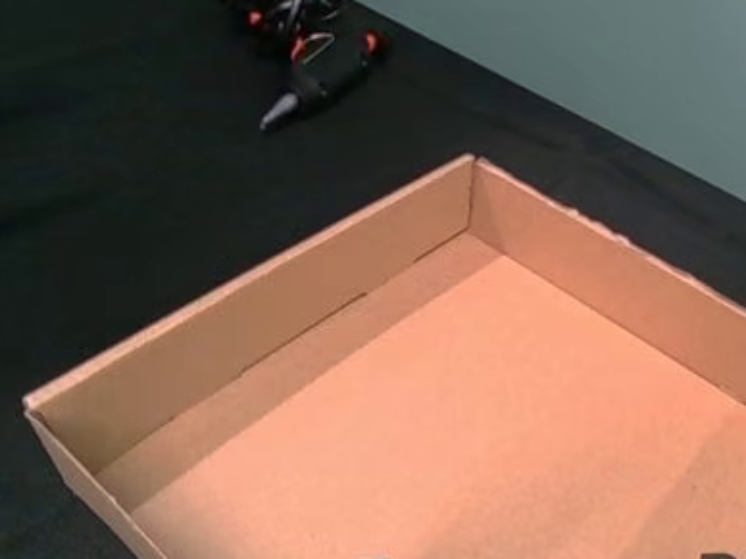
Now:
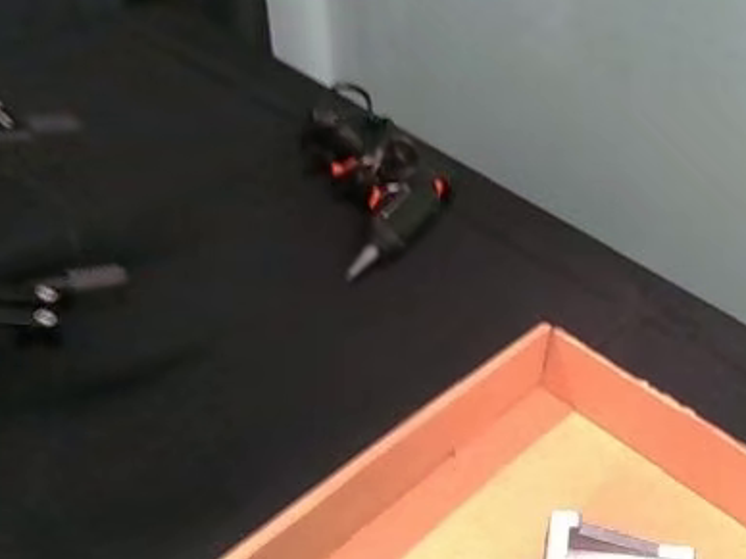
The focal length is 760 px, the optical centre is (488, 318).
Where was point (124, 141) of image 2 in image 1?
out of view
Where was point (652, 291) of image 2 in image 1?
[600, 143]
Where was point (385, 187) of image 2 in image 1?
[308, 36]
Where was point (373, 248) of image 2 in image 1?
[292, 97]
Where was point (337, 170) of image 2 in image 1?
[254, 18]
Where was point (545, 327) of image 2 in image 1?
[467, 158]
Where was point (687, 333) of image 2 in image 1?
[635, 183]
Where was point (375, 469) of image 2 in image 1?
[261, 293]
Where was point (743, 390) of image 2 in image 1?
[693, 238]
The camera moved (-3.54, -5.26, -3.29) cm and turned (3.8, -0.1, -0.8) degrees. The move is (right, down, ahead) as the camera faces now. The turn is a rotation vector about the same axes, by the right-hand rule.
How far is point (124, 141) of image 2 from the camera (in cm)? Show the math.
In image 1: out of view, so can't triangulate
Depth by eye ≈ 52.7 cm
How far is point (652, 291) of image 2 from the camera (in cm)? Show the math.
In image 1: (600, 143)
Lens distortion: small
Without the rotation = (600, 143) rotated by (-3.8, 0.1, 0.8) degrees = (602, 197)
Shift in y = 197 − 291 = -94 px
Pixels from centre = 197 − 318 = -121 px
Depth = (focal length × move down − pixels from centre × move ahead) / shift = (760 × (-5.26) − (-121) × (-3.29)) / (-94) = (-3997.6 − 398.09) / (-94) = -4395.69 / (-94) = 46.8 cm
